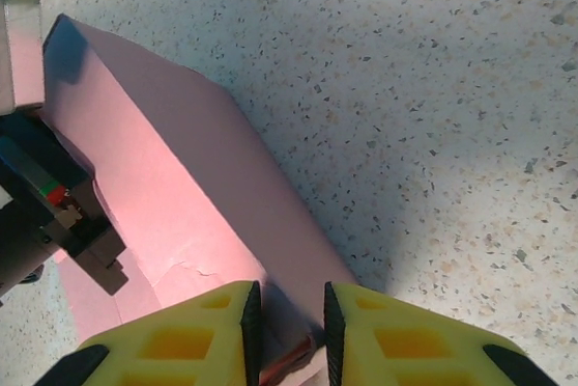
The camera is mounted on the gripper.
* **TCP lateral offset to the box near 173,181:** 0.035 m to the left
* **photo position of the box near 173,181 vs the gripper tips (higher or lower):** higher
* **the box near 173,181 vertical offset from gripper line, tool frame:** 0.012 m up
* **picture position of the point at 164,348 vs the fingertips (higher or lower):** lower
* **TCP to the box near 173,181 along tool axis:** 0.036 m
